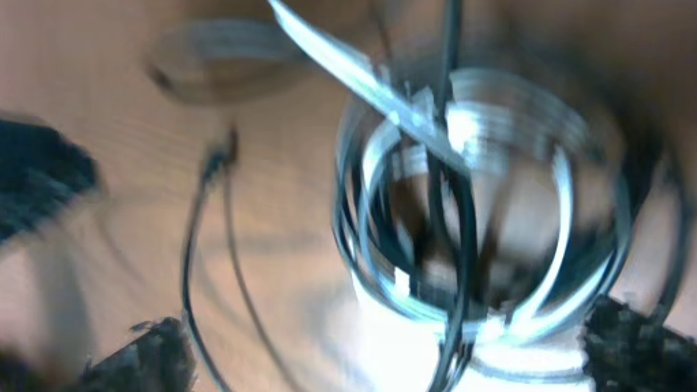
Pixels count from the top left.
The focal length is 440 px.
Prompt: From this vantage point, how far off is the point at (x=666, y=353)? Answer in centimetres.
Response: Roughly 6.6 centimetres from the viewpoint.

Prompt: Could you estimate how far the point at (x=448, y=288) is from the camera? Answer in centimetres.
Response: Its depth is about 20.1 centimetres.

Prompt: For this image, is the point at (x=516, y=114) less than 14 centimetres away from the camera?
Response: No.

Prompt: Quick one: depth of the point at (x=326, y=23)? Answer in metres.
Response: 0.232 metres or so.

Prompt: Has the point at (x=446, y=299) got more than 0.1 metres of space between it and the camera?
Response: Yes.

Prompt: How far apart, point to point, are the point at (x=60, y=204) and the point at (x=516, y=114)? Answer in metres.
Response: The distance is about 0.175 metres.

